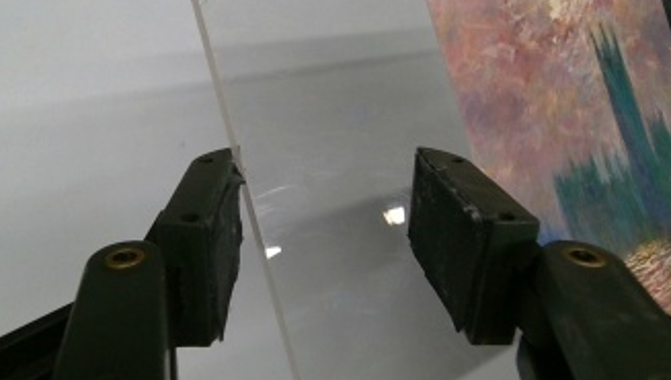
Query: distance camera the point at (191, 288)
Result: Looks like 8.0 centimeters.
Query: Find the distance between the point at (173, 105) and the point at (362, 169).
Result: I'd say 10.4 centimeters.
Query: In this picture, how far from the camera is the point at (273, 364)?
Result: I'd say 18.8 centimeters.
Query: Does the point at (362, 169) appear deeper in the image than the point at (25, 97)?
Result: yes
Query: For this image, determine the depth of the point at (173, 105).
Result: Looks like 21.5 centimeters.
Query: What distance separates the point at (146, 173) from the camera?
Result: I'd estimate 19.7 centimeters.
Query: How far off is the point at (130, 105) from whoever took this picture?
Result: It's about 20.6 centimeters away.
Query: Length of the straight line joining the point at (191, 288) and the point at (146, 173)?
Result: About 13.4 centimeters apart.
